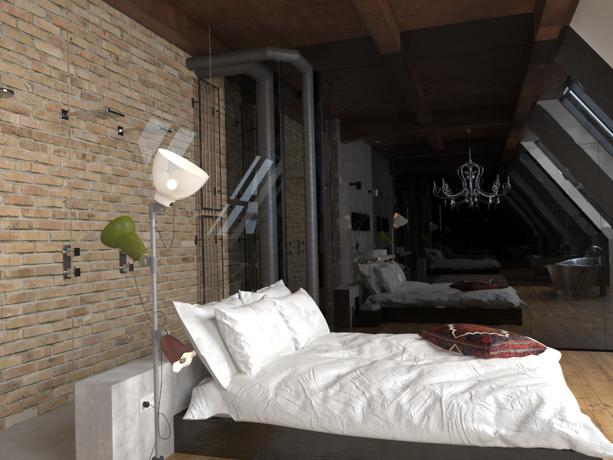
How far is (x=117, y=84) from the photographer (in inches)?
112

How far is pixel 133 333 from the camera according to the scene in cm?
292

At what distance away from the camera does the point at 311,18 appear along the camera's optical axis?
5.35m

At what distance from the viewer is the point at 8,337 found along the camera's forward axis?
3387mm

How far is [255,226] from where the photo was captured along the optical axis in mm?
4553

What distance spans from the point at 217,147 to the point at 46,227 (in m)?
1.32

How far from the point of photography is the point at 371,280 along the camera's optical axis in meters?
5.81

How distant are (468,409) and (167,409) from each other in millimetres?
1548

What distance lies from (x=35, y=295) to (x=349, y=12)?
12.5ft

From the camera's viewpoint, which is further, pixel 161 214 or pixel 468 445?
pixel 161 214

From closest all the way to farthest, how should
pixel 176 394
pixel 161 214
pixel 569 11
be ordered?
pixel 176 394
pixel 161 214
pixel 569 11

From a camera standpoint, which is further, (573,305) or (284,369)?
(573,305)

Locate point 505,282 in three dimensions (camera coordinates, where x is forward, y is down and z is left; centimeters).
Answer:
(538, 53, -202)

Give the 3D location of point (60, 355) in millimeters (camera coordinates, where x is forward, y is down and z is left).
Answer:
(3797, 897, 1762)

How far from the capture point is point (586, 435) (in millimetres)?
2212

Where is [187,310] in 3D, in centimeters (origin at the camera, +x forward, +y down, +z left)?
(298, 45, 67)

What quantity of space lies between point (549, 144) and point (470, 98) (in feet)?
2.99

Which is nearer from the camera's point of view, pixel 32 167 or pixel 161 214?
pixel 161 214

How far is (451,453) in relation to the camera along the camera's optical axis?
244cm

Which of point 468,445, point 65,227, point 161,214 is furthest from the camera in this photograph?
point 65,227

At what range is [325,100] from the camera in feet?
19.7

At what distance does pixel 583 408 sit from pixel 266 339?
212 cm

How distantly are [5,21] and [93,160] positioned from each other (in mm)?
1548
